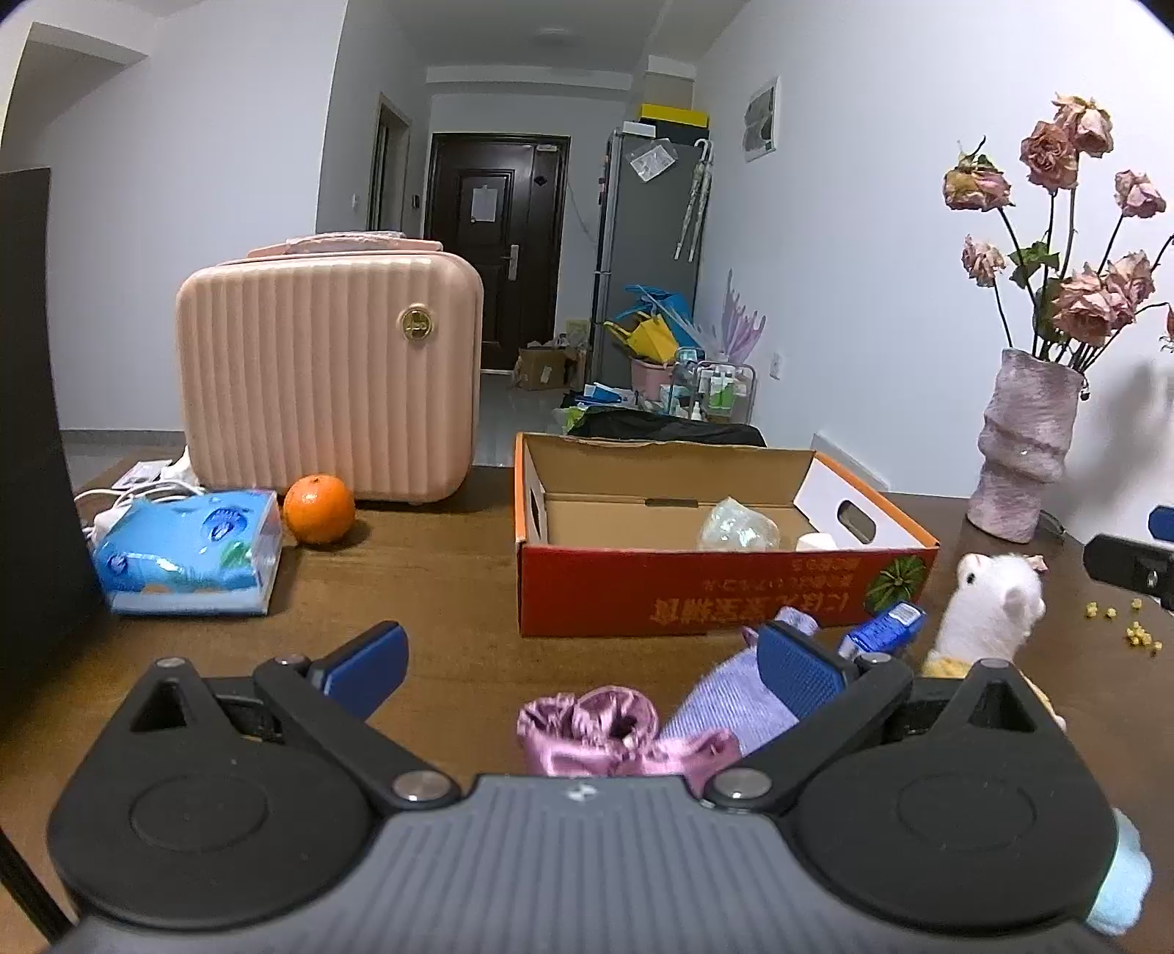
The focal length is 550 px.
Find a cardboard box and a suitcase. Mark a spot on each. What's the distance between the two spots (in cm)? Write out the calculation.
Cardboard box: pixel (540, 369), depth ≈ 418.7 cm
Suitcase: pixel (328, 352), depth ≈ 42.9 cm
Gap across the image ≈ 83.4 cm
Depth gap = 418.7 - 42.9 = 375.8 cm
Total distance = sqrt(gap across the image^2 + depth gap^2) = sqrt(83.4^2 + 375.8^2) = 384.9 cm
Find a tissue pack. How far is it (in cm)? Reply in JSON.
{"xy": [197, 555], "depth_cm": 30.3}
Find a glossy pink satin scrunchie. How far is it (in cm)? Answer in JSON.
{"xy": [601, 733], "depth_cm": 23.4}
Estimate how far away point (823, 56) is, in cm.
127.4
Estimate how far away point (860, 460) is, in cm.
130.7
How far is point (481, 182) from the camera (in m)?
4.089
